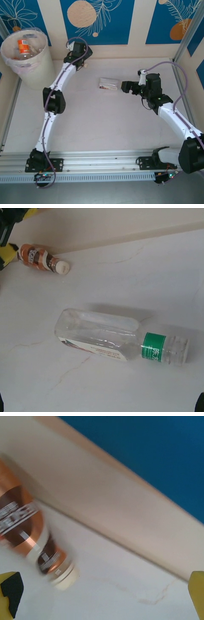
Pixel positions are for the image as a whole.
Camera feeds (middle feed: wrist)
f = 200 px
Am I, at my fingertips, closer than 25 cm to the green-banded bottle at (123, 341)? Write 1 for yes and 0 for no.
1
